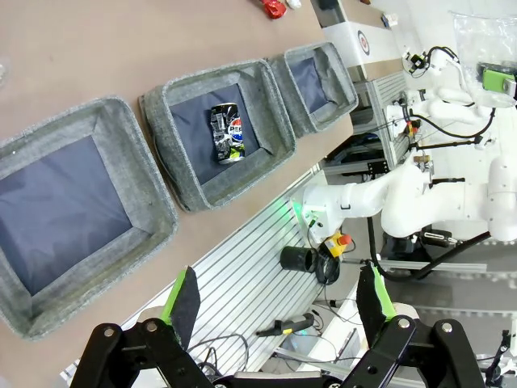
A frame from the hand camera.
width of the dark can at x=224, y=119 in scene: 6 cm
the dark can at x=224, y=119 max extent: 11 cm
